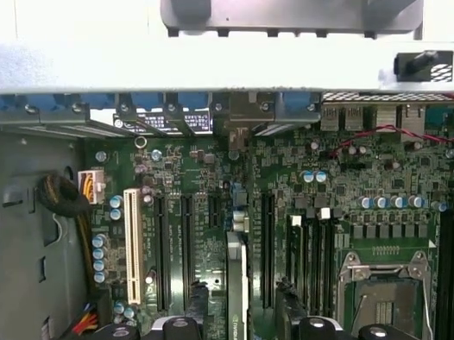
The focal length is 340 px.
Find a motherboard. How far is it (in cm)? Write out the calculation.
Pixel: (324, 210)
Opposite edges: (94, 275), (440, 229)
Apparent size = sqrt((440 - 94)^2 + (275 - 229)^2) = 349 px
Actual size ≈ 27.3 cm
Distance from the camera = focal length * actual size / apparent size = 340 * 27.3 / 349 = 26.6 cm
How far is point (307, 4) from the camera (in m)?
0.27
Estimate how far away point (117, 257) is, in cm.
26.3
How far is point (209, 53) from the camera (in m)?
0.11
